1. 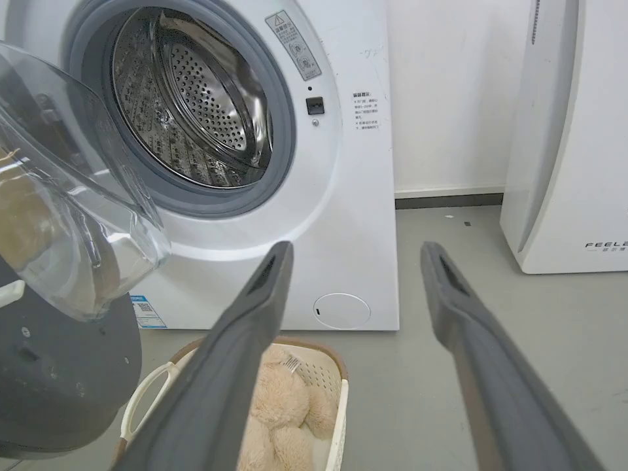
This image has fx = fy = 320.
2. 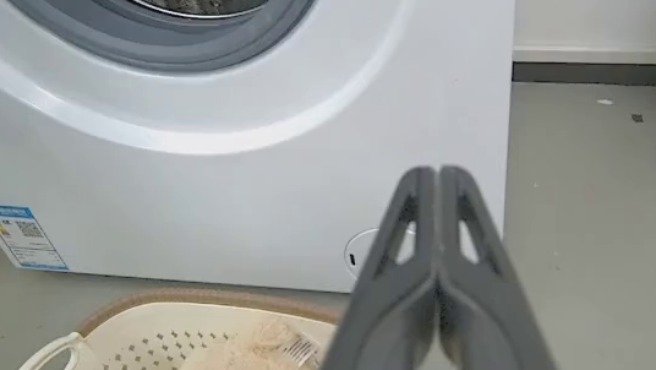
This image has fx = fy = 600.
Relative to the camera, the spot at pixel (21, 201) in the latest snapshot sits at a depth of 73.5 cm.
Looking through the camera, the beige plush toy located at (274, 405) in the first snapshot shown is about 48.8 cm away.
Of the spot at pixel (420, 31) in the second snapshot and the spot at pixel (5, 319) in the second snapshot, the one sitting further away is the spot at pixel (5, 319) in the second snapshot.
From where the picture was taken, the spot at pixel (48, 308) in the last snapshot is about 81.3 cm away.
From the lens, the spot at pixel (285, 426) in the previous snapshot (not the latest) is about 49.0 cm away.
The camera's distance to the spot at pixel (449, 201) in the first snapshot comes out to 99.2 cm.
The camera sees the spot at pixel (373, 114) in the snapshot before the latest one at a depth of 39.9 cm.
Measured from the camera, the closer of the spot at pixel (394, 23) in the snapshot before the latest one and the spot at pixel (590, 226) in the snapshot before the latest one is the spot at pixel (590, 226) in the snapshot before the latest one.
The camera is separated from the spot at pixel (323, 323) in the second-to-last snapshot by 67.1 cm.
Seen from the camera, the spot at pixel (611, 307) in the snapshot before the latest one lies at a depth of 60.2 cm.
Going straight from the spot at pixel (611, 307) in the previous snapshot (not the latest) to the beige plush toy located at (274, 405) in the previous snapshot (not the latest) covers 70.0 cm.
